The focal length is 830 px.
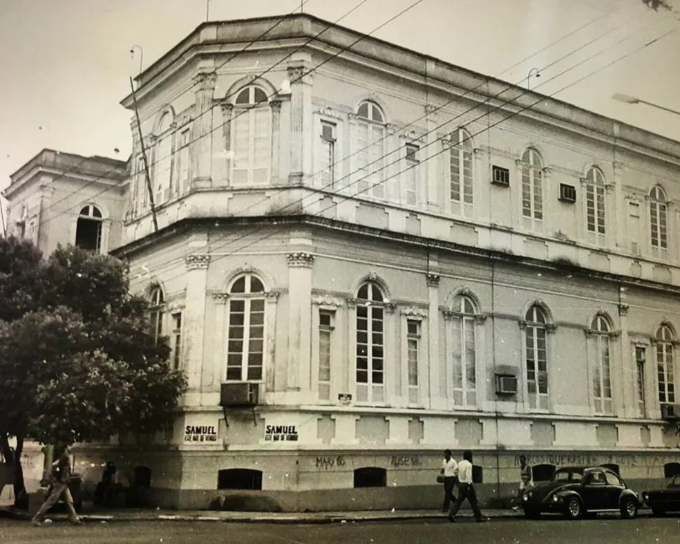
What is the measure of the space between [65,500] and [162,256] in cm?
741

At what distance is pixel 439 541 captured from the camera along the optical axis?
13117 mm

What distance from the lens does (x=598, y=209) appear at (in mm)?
26062

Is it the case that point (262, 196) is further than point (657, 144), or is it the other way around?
point (657, 144)

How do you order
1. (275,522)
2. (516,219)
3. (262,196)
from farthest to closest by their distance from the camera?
(516,219), (262,196), (275,522)

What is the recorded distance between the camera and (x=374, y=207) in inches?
836

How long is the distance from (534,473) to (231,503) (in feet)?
30.0

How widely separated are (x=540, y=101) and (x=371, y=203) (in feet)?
23.1

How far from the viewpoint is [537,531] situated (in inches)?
595

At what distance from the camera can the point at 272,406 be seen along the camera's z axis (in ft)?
62.4

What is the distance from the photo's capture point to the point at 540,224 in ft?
81.1

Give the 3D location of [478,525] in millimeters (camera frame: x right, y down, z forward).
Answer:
(2724, 4986, 16266)

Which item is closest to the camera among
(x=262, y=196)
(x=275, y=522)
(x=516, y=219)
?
(x=275, y=522)

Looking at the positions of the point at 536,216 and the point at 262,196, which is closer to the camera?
the point at 262,196

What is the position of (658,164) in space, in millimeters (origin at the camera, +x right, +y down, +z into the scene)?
(10097, -3398, 26250)

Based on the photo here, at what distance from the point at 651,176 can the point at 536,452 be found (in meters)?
9.84

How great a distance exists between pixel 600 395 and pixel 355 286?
30.5 feet

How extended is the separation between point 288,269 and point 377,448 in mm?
4813

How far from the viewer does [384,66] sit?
21.8 metres

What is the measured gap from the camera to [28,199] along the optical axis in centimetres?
2439

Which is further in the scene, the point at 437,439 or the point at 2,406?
the point at 437,439

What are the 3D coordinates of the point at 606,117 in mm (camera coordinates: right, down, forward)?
(8156, -4718, 25328)

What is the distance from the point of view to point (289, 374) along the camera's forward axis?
62.6 feet
